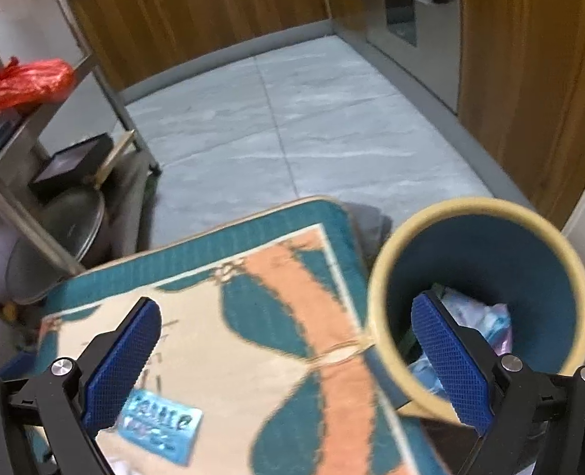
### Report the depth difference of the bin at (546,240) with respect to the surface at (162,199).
About -23.4 in.

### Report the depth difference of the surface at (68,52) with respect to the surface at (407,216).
About 12.6 in.

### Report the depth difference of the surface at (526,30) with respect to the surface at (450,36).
About -8.3 in.

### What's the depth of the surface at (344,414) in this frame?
About 10.3 in.

